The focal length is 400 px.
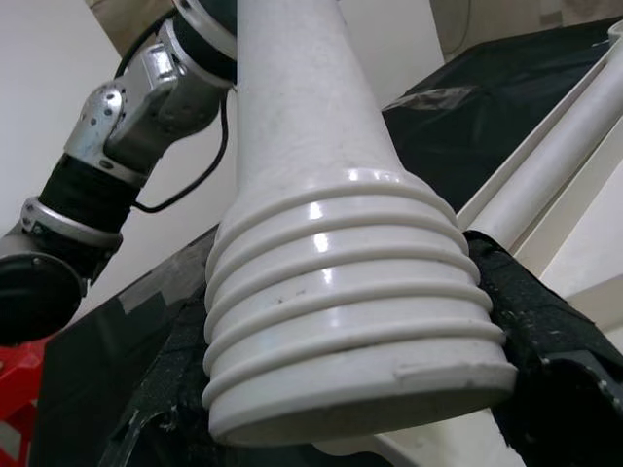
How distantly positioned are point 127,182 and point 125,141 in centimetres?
3.2

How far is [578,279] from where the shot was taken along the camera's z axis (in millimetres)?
227

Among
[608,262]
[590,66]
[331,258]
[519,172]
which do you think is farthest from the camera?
[590,66]

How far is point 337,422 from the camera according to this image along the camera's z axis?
0.208 feet

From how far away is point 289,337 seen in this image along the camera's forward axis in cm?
5.4

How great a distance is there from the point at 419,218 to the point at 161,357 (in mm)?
51

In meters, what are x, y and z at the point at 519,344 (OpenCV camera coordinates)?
(0.032, 0.018, 0.061)

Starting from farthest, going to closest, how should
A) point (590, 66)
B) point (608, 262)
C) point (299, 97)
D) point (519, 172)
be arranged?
1. point (590, 66)
2. point (519, 172)
3. point (608, 262)
4. point (299, 97)

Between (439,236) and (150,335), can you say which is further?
(150,335)

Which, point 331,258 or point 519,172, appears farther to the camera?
point 519,172

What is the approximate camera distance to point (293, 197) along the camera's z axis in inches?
2.38

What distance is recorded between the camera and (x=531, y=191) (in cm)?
29.6

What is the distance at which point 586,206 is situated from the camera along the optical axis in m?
0.277

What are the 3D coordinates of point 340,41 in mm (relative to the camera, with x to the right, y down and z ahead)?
(6, -46, 97)

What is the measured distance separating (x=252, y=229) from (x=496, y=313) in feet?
0.143

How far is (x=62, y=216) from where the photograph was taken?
0.281 m

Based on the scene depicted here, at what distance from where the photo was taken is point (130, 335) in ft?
1.371

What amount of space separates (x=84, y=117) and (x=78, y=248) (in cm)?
9.5

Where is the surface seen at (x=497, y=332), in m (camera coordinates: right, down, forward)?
(0.028, 0.016, 0.059)

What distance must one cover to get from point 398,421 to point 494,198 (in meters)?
0.270

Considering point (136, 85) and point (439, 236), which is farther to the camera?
point (136, 85)

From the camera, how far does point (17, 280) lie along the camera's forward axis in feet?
0.869

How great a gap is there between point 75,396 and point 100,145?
0.232 m
